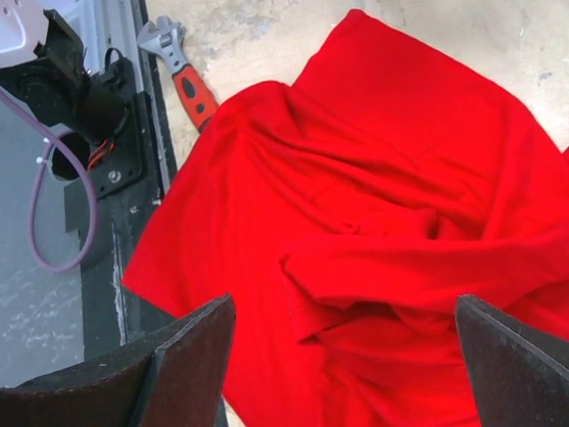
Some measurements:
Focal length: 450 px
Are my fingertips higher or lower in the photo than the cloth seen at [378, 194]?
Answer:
Lower
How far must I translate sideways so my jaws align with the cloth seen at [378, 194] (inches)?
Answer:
Right: 1.1 inches
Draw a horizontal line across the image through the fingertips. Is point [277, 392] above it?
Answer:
No
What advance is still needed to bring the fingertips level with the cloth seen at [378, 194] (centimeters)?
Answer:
Approx. 20.7 centimeters
